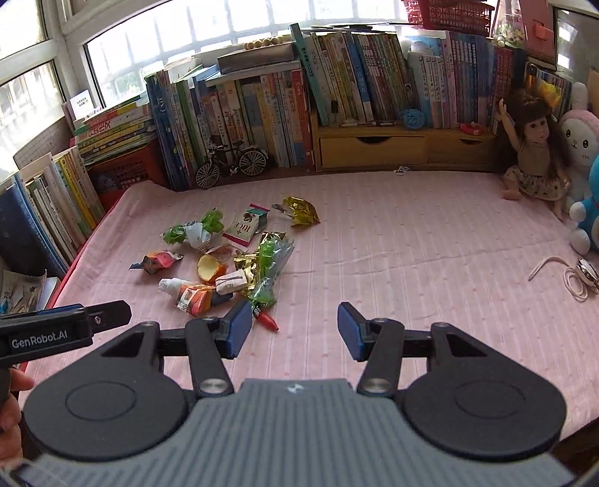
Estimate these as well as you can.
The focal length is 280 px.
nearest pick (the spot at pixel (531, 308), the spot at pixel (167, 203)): The spot at pixel (531, 308).
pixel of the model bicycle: (232, 163)
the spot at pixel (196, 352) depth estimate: 3 in.
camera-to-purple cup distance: Not found.
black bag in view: NO.
